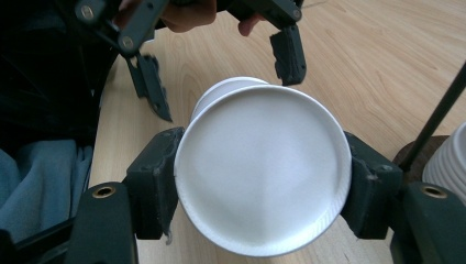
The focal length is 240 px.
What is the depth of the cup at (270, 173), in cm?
7.8
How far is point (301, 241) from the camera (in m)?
0.08
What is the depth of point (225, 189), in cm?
7.9
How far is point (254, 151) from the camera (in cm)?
7.8
